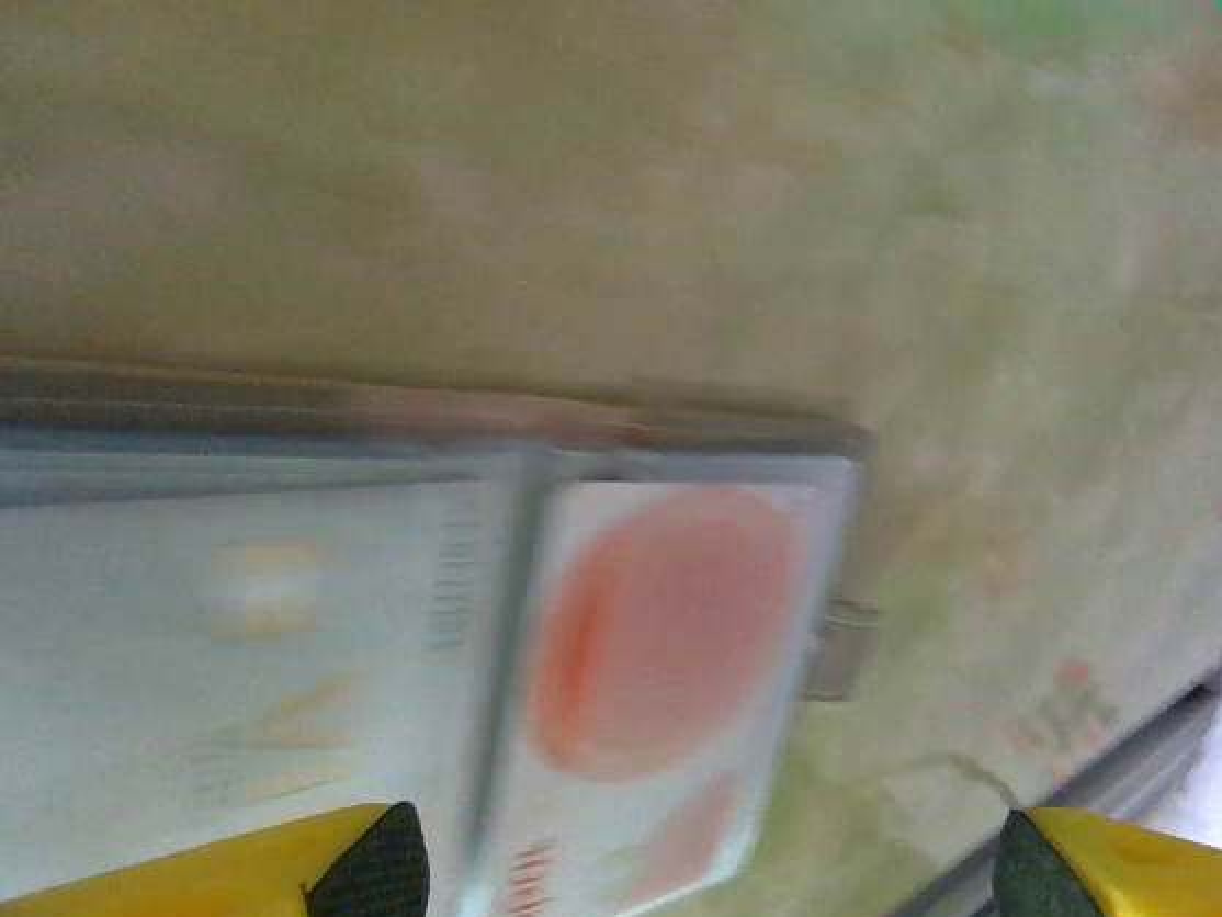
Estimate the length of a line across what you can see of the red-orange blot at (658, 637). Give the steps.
Physical span ≈ 5.3 cm
Endpoints: (611, 779), (709, 486)
Span in pixels = √((709 − 611)² + (779 − 486)²) = 309 px
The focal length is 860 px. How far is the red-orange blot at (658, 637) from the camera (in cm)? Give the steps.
Depth = focal length × physical span / span in pixels = 860 × 5.3 / 309 = 14.8 cm
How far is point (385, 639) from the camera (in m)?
0.105
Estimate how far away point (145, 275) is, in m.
0.083
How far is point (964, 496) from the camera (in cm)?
21.5
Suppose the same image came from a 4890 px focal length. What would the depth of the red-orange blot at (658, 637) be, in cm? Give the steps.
Depth = focal length × physical span / span in pixels = 4890 × 5.3 / 309 = 83.9 cm
